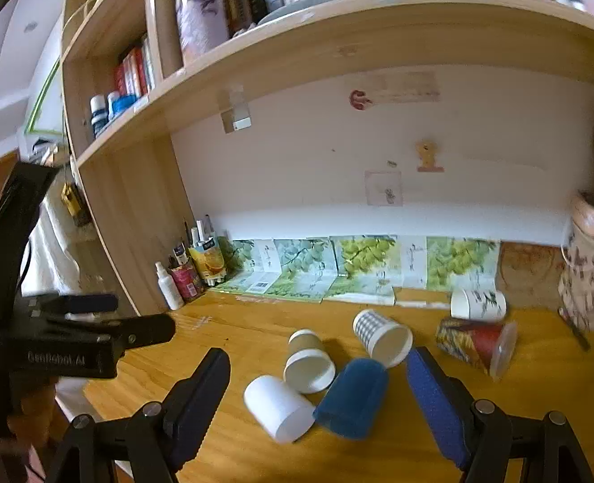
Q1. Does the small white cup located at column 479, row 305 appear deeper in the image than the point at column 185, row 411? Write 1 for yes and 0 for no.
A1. 1

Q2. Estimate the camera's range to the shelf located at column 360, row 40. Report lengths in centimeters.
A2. 24 cm.

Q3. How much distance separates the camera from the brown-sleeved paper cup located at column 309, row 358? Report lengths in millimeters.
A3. 351 mm.

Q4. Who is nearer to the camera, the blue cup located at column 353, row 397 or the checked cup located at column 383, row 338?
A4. The blue cup.

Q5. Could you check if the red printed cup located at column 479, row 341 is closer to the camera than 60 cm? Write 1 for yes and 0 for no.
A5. 1

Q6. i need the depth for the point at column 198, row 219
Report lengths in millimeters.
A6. 782 mm.

